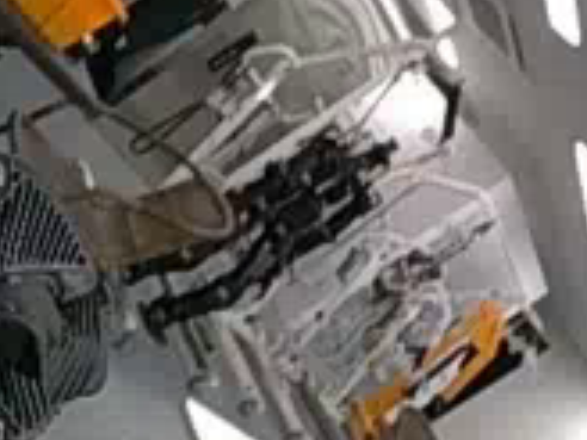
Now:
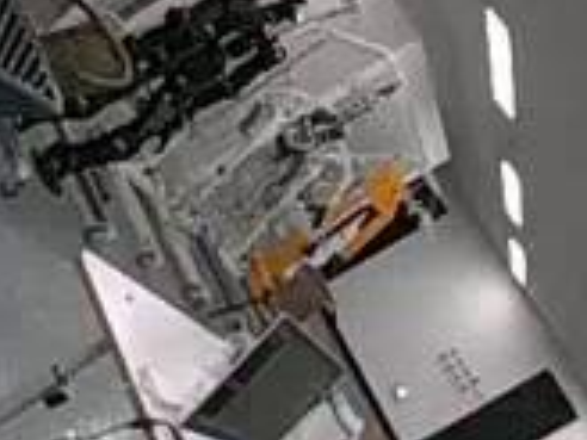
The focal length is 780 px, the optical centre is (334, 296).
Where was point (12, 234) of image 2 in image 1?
[118, 384]
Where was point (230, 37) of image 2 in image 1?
[326, 185]
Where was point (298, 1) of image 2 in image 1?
[391, 148]
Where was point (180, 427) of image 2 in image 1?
out of view
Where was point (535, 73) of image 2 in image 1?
out of view
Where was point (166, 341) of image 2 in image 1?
out of view
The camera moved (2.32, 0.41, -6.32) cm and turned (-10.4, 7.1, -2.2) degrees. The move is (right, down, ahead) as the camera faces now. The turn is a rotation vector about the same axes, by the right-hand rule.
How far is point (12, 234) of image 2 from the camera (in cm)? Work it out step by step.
Match in image 1: (118, 384)
Lens distortion: small
Corrected for the turn = (118, 384) rotated by (10.4, -7.1, 2.2) degrees = (10, 232)
Shift in x = 10 - 12 = -2 px, too small to triangulate
Estimated depth ~ 289.0 cm
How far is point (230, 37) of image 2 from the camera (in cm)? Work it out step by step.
Match in image 1: (326, 185)
Lens distortion: small
Corrected for the turn = (326, 185) rotated by (10.4, -7.1, 2.2) degrees = (233, 31)
Shift in y = 31 - 37 = -6 px, too small to triangulate
Estimated depth ~ 323.4 cm
